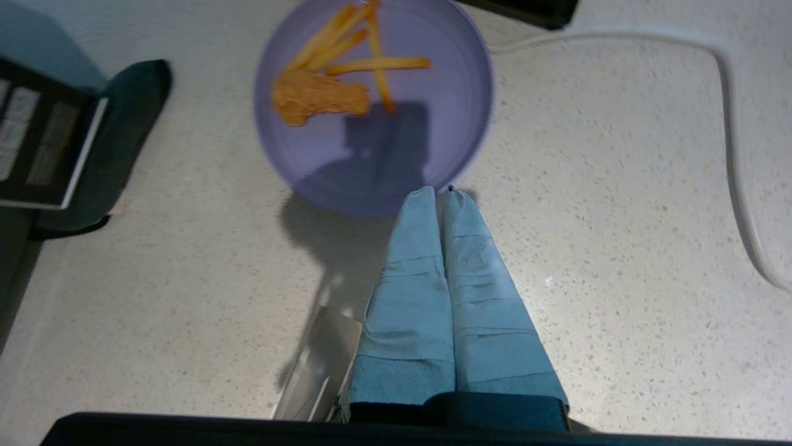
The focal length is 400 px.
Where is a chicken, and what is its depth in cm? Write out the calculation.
Position in the image: (309, 93)
Opposite edges: (272, 98), (369, 98)
Apparent size = 369 - 272 = 97 px
True size: about 7.8 cm
Depth = focal length * true size / apparent size = 400 * 7.8 / 97 = 32.2 cm
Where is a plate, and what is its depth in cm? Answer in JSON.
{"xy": [353, 161], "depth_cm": 34.0}
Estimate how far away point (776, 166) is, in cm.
30.6
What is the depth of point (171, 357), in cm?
34.8
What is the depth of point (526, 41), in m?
0.330
